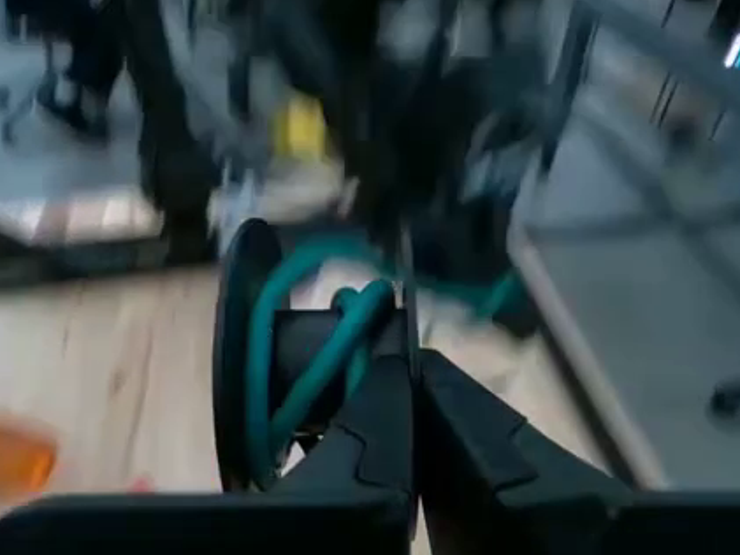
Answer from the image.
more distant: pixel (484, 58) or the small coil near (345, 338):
Pixel (484, 58).
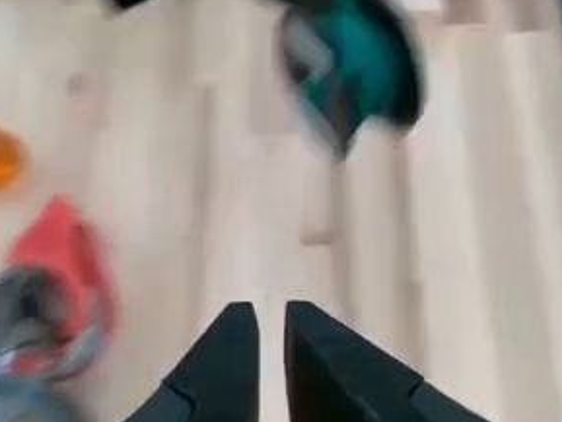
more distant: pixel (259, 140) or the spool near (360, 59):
Pixel (259, 140).
